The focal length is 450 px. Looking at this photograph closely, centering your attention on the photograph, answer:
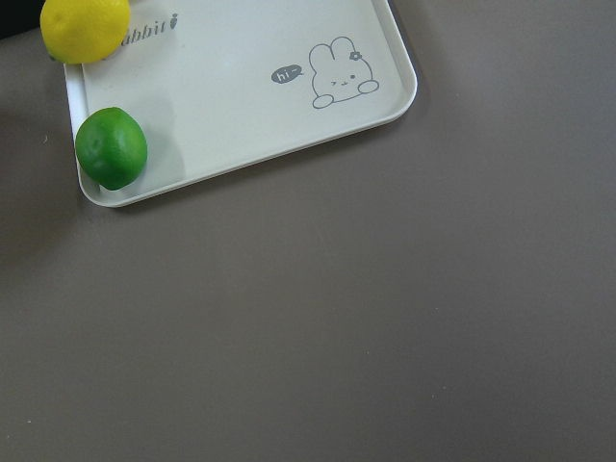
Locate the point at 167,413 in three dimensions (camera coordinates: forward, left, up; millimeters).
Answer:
(354, 111, -142)

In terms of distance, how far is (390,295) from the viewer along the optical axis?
0.350 metres

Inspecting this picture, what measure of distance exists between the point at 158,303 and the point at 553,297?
0.312 m

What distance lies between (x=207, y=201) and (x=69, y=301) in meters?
0.147

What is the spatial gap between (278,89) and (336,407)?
274mm

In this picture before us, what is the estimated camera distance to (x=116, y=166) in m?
0.369

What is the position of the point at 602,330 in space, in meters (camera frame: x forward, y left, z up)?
(0.323, -0.212, -0.070)

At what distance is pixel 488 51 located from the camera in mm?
385

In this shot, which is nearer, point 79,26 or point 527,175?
point 527,175

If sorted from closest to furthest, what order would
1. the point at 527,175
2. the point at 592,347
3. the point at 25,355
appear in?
the point at 592,347
the point at 527,175
the point at 25,355

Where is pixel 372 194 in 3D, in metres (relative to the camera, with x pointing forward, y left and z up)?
(0.371, -0.053, 0.032)

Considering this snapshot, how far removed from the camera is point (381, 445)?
12.86 inches

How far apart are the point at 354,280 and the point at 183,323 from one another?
0.145 metres

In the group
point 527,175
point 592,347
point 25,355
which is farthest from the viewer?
point 25,355

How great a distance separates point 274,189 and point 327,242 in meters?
0.066

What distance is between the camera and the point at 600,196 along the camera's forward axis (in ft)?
1.129

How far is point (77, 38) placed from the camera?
0.399 meters

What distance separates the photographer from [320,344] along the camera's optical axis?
349 millimetres

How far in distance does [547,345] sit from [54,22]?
0.482 m

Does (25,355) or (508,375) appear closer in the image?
(508,375)

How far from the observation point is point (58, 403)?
369 mm

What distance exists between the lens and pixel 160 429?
35.2 cm

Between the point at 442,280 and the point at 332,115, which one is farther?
the point at 332,115
